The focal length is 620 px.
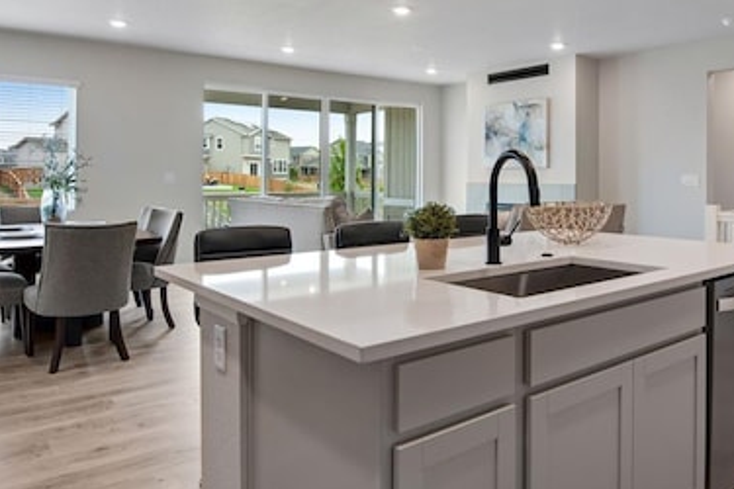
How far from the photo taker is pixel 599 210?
2.31m

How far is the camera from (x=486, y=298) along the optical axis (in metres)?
1.50

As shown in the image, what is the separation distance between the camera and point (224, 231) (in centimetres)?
251

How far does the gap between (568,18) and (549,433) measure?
189 inches

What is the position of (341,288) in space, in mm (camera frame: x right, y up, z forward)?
(-60, -112, 1663)

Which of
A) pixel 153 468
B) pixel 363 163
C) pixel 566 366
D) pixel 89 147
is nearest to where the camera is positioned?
pixel 566 366

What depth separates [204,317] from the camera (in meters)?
1.86

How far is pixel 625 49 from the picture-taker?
21.8 feet

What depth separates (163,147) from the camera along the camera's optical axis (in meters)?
7.45

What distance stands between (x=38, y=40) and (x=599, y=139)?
6.31 m

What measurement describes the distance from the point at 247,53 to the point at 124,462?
5.61 m

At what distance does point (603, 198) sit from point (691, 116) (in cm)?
155

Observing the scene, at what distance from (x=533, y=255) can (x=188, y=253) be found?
622 cm

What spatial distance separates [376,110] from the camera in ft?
30.3

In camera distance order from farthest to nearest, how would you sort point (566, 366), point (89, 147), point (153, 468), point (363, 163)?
point (363, 163)
point (89, 147)
point (153, 468)
point (566, 366)

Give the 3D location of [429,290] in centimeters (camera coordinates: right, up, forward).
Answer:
(17, -12, 163)

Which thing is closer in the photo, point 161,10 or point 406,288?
point 406,288

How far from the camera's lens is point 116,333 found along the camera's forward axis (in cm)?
423

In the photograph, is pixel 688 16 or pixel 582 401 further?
pixel 688 16

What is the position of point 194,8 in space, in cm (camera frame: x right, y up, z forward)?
(-144, 202, 538)

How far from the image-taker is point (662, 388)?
174 cm

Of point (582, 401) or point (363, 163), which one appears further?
point (363, 163)

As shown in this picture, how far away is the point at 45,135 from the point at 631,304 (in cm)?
682
